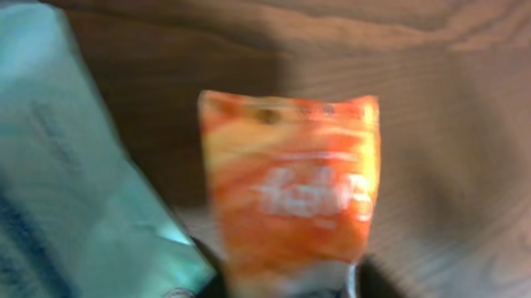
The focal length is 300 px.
1. Give me the depth of the red-orange snack packet. Report lengths in inches.
3.4 inches
2. sideways + vertical offset from gripper axis to the red-orange snack packet
Report lengths in inches.
right by 0.0 inches; up by 0.8 inches
